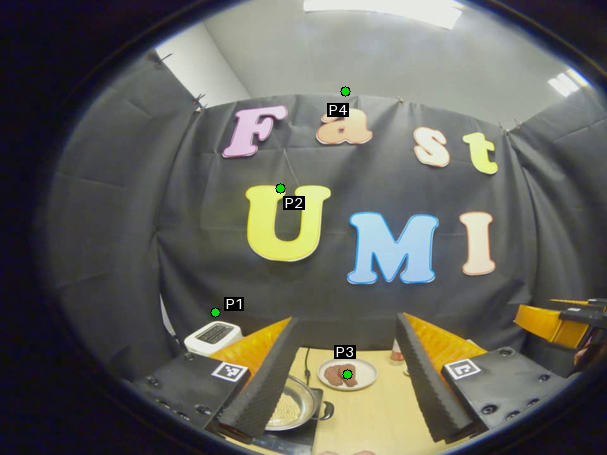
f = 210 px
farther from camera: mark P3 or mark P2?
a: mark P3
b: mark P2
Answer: b
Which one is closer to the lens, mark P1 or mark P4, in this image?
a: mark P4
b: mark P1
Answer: b
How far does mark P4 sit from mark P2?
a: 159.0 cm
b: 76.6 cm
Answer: a
